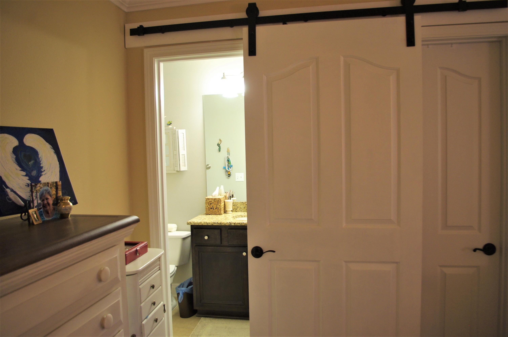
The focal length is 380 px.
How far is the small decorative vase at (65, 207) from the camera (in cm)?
136.5
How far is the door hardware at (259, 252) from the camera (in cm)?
202.2
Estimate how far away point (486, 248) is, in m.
1.95
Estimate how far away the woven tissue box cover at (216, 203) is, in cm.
361.4
